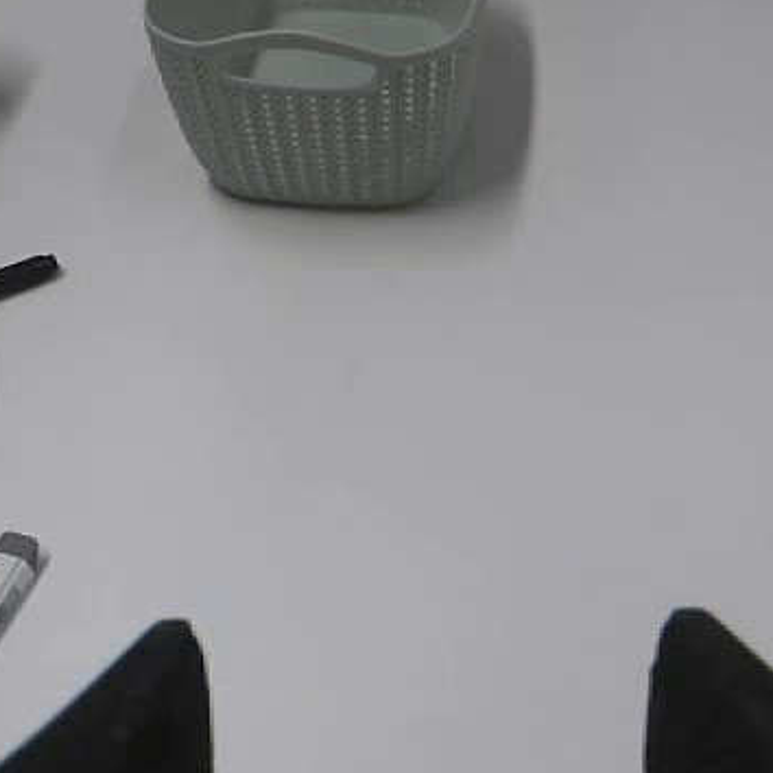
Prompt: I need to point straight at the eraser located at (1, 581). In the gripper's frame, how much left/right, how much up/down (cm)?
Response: left 15.3 centimeters, down 12.3 centimeters

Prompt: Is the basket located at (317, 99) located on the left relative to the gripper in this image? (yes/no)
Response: yes

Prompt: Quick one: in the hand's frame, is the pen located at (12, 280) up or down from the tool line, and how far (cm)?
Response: down 4.9 centimeters

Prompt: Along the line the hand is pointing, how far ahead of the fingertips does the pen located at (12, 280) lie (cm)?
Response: 38.9 centimeters

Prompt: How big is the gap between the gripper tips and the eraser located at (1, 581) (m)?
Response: 0.311 meters

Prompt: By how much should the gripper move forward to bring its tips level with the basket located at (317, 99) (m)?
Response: 0.396 meters

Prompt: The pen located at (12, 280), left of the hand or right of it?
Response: left

